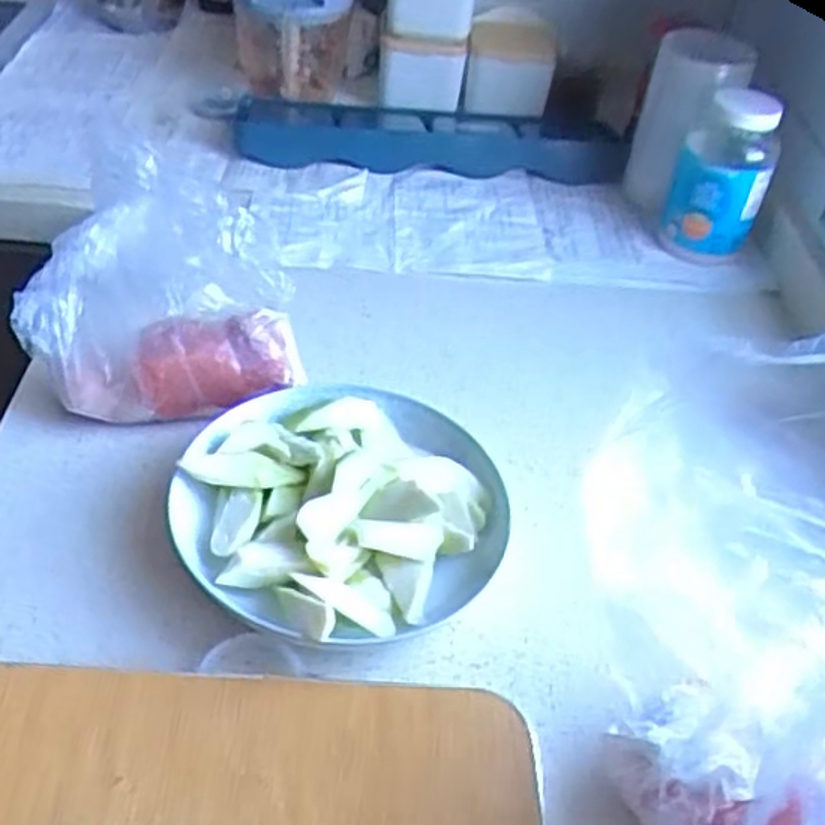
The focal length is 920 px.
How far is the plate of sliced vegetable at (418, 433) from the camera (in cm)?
53.8
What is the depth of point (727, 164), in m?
0.776
